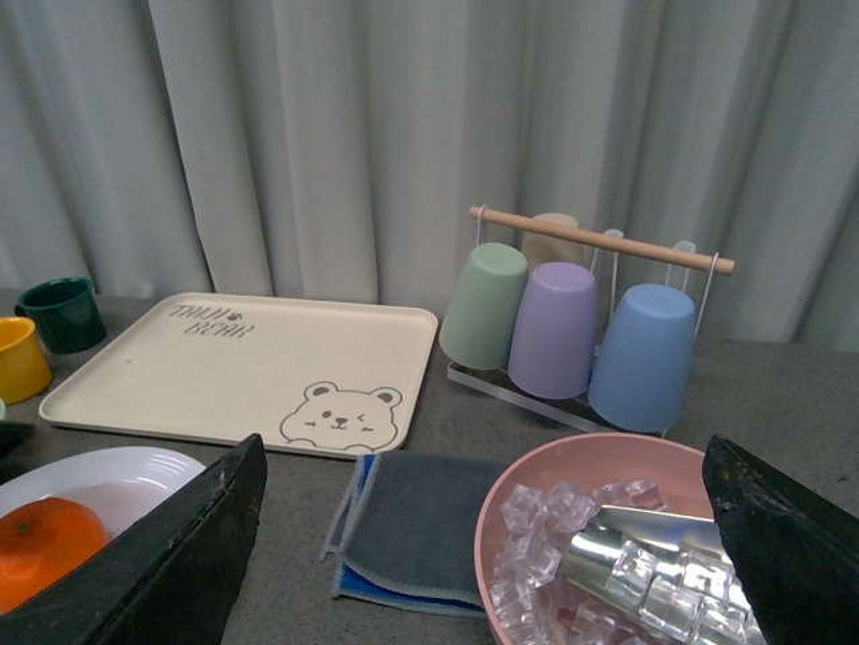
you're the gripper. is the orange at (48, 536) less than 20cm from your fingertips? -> No.
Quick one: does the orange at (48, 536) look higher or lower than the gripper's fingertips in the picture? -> The orange at (48, 536) is lower in the picture.
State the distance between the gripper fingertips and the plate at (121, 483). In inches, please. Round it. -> About 18in straight-line.
